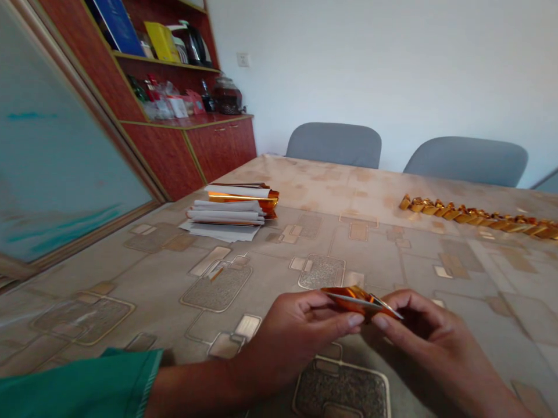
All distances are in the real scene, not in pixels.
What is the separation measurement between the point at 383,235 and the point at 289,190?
11.29 inches

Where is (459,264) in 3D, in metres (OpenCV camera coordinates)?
(0.321, 0.132, 0.275)

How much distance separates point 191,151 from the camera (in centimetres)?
120.1

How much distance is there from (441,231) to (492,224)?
0.479 ft

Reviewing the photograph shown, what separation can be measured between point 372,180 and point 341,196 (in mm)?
184

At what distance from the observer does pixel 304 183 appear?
1.815ft

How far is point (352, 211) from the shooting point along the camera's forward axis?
16.48 inches

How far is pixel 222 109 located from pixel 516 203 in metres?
1.921

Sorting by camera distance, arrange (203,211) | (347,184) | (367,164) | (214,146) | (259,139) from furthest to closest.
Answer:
1. (259,139)
2. (214,146)
3. (367,164)
4. (347,184)
5. (203,211)

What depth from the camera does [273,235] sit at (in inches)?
14.28

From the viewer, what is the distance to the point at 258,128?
1.901 meters

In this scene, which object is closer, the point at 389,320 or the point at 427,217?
the point at 389,320

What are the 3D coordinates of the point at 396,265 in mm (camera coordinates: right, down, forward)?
(200, 128, 284)

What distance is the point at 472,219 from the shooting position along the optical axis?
0.357 meters

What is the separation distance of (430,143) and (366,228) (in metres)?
0.575

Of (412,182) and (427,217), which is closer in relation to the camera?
(427,217)

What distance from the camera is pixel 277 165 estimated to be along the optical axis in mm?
670

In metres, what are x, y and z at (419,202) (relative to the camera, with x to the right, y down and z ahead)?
(0.356, -0.022, 0.410)

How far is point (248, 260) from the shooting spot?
318 mm

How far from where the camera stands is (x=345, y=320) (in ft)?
0.542

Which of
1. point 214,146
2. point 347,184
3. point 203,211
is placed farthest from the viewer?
point 214,146

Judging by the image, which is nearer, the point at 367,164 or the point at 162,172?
the point at 367,164

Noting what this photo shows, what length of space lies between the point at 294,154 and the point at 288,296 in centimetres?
75.8
